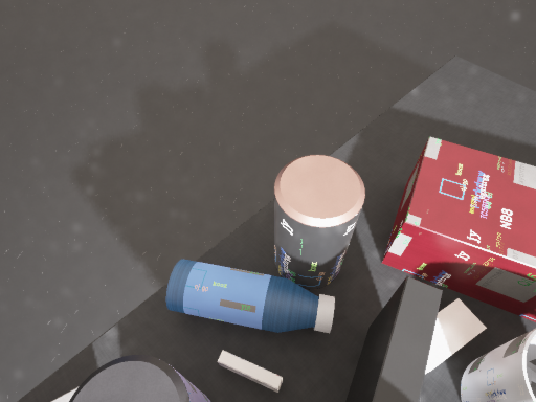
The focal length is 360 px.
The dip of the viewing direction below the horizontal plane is 55 degrees.
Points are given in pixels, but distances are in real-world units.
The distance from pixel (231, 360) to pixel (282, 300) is 63 millimeters.
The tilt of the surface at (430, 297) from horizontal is 0 degrees.
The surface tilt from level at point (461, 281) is 90 degrees.
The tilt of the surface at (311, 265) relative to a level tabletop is 90 degrees.
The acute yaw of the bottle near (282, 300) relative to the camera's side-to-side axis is 12 degrees.
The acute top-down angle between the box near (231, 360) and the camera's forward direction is 66 degrees.
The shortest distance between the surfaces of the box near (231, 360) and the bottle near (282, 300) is 22 millimeters.
